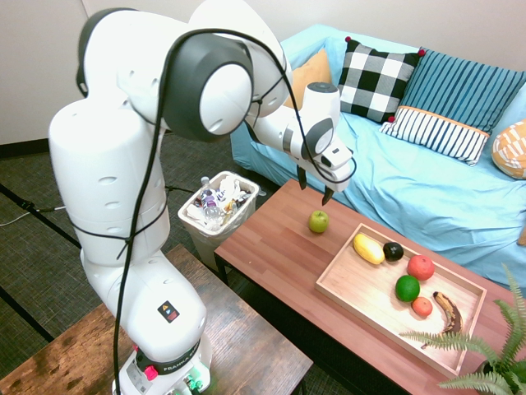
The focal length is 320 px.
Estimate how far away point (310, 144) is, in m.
0.681
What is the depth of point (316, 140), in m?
0.681
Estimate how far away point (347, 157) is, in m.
0.788
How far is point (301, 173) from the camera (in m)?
0.949
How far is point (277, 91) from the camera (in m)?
0.485
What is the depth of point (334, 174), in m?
0.798
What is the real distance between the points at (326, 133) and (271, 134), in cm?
12.0
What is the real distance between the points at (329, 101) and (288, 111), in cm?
9.1
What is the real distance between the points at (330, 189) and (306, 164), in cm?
9.4
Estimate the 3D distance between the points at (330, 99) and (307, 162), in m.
0.215
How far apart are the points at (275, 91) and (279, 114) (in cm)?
22.9
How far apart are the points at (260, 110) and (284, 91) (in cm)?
4.7
